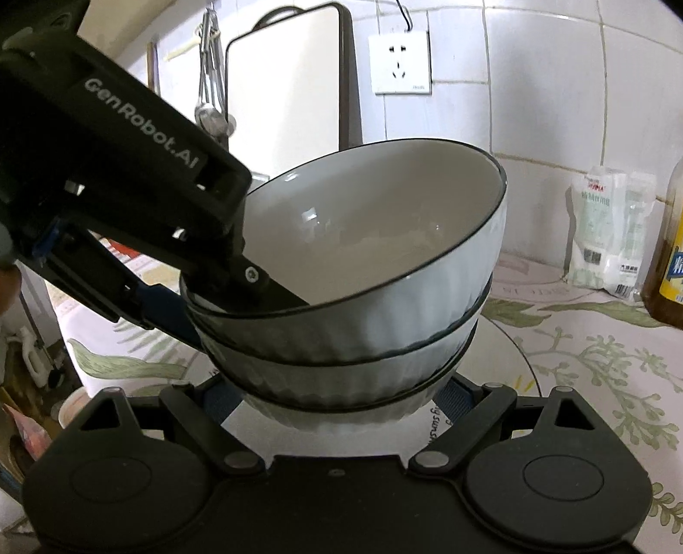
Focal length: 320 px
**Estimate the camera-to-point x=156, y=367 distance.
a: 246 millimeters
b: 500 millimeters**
a

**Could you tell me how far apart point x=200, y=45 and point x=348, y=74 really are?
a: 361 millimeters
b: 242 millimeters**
a

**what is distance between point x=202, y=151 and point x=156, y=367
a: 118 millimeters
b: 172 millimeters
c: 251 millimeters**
c

